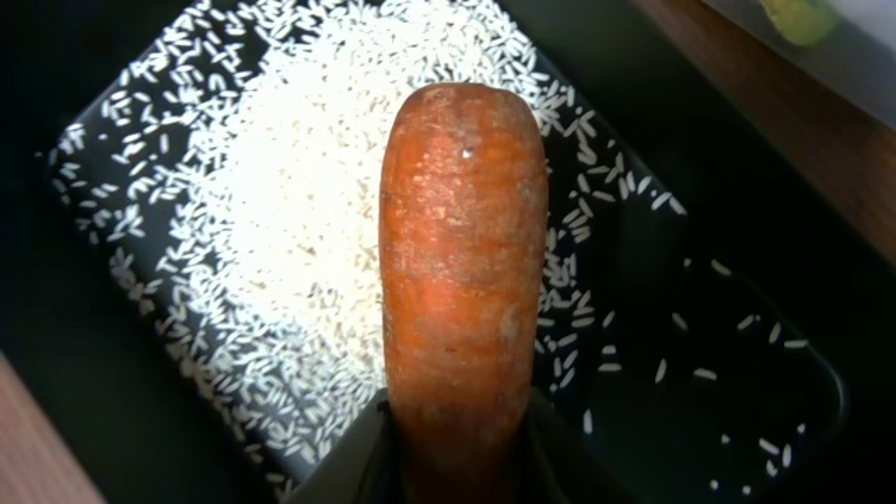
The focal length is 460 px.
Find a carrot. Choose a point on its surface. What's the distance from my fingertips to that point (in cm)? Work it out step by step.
Where the fingertips would meet: at (446, 413), depth ≈ 9.5 cm
Carrot: at (465, 175), depth ≈ 6.3 cm
Ahead = object depth - fingertip depth = 6.3 - 9.5 = -3.2 cm
Right of the fingertips ≈ 0.3 cm
Down from the fingertips ≈ -4.4 cm
Straight-line distance = sqrt(ahead^2 + right^2 + down^2) = sqrt((-3.2)^2 + 0.3^2 + (-4.4)^2) = 5.4 cm
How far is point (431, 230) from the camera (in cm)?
6.4
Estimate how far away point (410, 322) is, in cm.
6.9
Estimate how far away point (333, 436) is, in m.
0.153
